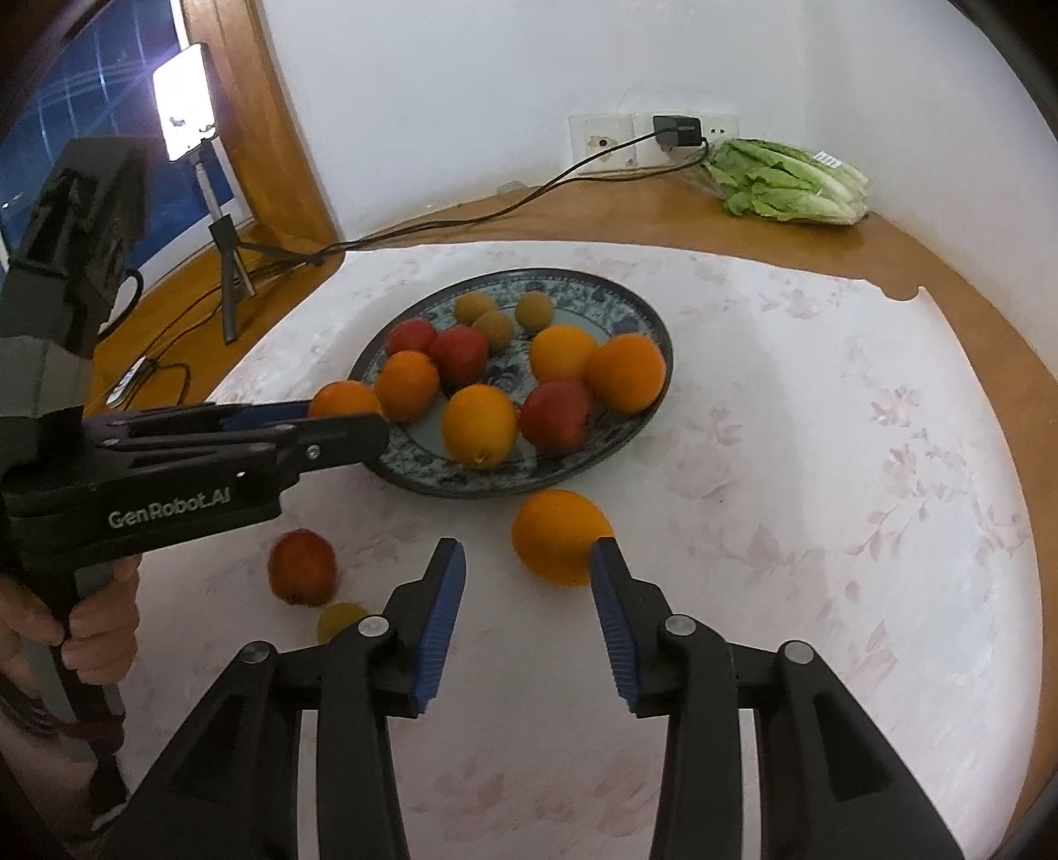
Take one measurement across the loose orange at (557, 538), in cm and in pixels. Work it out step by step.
Real size ~ 2.9 cm
Edges: (538, 577), (580, 495)
Apparent size = sqrt((580 - 538)**2 + (577 - 495)**2) = 92 px
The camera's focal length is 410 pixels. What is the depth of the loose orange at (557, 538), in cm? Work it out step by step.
Distance from the camera = focal length * real size / apparent size = 410 * 2.9 / 92 = 12.9 cm
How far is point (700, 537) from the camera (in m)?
0.15
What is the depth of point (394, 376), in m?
0.18
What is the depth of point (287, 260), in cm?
44.0
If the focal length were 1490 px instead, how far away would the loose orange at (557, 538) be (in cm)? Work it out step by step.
Distance from the camera = focal length * real size / apparent size = 1490 * 2.9 / 92 = 47.0 cm
